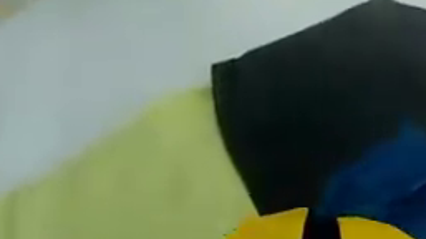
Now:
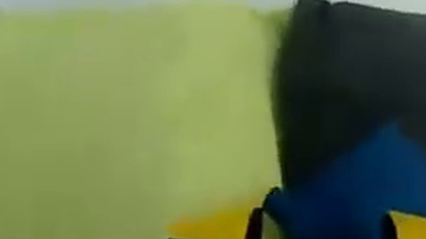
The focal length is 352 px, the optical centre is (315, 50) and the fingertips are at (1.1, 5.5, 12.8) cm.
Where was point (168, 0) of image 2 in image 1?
[131, 116]
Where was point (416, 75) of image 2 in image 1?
[330, 74]
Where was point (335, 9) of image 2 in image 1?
[242, 62]
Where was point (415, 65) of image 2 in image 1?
[326, 67]
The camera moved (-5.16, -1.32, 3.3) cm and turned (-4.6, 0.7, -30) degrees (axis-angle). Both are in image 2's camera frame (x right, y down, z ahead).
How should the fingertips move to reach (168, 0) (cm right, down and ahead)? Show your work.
Same point in image 1: (131, 116)
Lens distortion: too large to triangulate
Estimated depth ≈ 18.3 cm
Right of the camera ≈ -8.2 cm
Down from the camera ≈ -2.8 cm
From the fingertips = (right, down, depth) - fingertips = (-8.2, -2.8, 18.3) - (1.1, 5.5, 12.8) = (-9.3, -8.3, 5.5) cm
Would the fingertips close on that exact spot? no
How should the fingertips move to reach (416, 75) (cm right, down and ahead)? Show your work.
Same point in image 1: (330, 74)
Lens distortion: small
Without the rotation = (330, 74) rotated by (4.6, -0.7, 30) degrees = (319, 50)
Parallax in x = 319 - 416 = -97 px
Pixels from centre = 319 - 315 = 4 px
Depth = (focal length × move right - pixels from centre × move ahead) / parallax = (352 × (-5.16) - 4 × 3.3) / (-97) = (-1816.32 - 13.2) / (-97) = -1829.52 / (-97) = 18.9 cm
Right of the camera ≈ 5.6 cm
Down from the camera ≈ 1.4 cm
From the fingertips = (right, down, depth) - fingertips = (5.6, 1.4, 18.9) - (1.1, 5.5, 12.8) = (4.5, -4.1, 6.1) cm
Would the fingertips close on that exact spot? no
